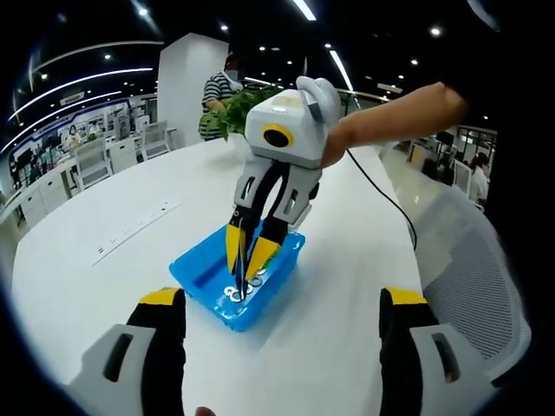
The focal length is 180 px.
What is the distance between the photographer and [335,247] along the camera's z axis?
33.5 centimetres

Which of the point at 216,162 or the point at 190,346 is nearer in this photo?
the point at 190,346

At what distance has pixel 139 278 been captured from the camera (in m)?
0.218

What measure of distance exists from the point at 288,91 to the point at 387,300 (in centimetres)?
17.9

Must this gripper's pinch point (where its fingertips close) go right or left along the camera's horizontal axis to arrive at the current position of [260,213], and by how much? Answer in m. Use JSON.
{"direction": "left", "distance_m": 0.026}

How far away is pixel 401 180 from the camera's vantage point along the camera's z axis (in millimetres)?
3164

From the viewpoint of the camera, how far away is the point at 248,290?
0.236 m

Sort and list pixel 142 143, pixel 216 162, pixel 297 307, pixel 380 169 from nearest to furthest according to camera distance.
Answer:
pixel 297 307 → pixel 216 162 → pixel 380 169 → pixel 142 143

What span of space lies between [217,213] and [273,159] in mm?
262

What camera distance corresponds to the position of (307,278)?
10.56 inches

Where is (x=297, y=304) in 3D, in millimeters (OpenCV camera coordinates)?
(23, 131, 227)

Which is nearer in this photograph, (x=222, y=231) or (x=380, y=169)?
(x=222, y=231)

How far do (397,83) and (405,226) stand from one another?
18.154ft

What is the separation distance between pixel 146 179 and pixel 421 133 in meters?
0.821

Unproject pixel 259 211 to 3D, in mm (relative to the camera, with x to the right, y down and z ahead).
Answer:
(-23, 2, 198)

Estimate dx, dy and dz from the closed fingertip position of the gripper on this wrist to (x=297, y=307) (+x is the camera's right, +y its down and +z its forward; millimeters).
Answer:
(19, 75, 107)

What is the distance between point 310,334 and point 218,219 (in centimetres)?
29.5

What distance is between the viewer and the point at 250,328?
0.190m

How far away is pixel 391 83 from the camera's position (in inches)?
141.50

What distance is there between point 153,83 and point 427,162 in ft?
23.934

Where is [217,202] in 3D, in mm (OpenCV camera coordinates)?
(-164, -17, 450)

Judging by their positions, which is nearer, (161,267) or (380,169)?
(161,267)

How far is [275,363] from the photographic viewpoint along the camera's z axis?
5.94 inches

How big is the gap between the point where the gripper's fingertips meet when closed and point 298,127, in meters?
0.124

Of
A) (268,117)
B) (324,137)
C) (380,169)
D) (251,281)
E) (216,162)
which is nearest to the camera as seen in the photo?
(268,117)

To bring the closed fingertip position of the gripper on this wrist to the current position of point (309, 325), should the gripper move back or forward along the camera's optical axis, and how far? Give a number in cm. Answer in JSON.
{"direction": "forward", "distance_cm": 8.2}

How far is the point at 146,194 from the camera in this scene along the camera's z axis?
0.463 metres
